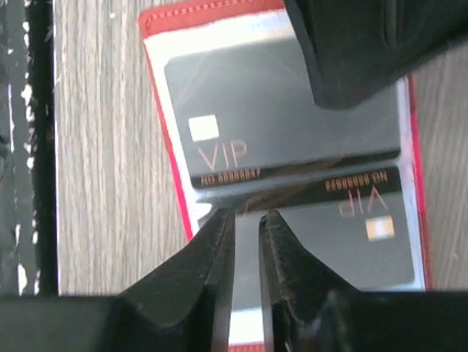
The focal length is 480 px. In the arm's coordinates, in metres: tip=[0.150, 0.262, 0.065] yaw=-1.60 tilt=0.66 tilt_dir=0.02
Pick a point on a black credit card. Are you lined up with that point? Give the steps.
Black credit card: pixel (257, 133)
Going straight down, the gripper lands at: (249, 183)
Offset right in the image ≈ 0.003 m
Offset up in the image ≈ 0.020 m
Image right, in the arm's axes = (cos(yaw), sin(yaw)) = (cos(-1.60), sin(-1.60)) = (-0.029, -1.000)
Image up, in the arm's axes = (-sin(yaw), cos(yaw)) = (1.000, -0.029)
Move = offset right × image right + offset up × image up = 0.003 × (-0.029, -1.000) + 0.020 × (1.000, -0.029) = (0.020, -0.004) m
Goal = tip + move = (0.150, 0.262) + (0.020, -0.004) = (0.170, 0.258) m
Length of the move = √(0.020² + (-0.004)²) = 0.02040 m
Lined up (within 0.02 m)? 0.02040 ≥ 0.02, so no
